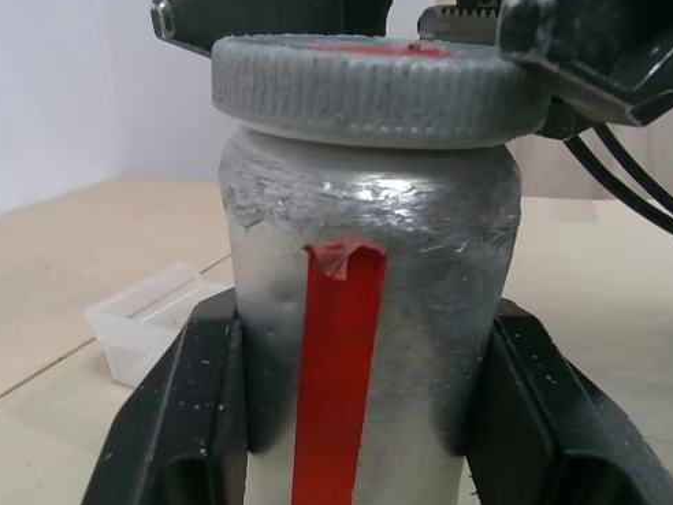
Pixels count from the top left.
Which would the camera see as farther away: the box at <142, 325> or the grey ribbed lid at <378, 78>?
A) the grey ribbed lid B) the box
B)

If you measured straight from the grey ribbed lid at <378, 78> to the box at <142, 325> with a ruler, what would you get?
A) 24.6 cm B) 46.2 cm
A)

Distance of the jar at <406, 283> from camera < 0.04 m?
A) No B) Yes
A)

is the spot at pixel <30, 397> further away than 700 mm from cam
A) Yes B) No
B)

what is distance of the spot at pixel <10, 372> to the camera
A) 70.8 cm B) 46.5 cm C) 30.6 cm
C)

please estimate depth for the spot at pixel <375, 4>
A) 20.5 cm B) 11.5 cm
B)

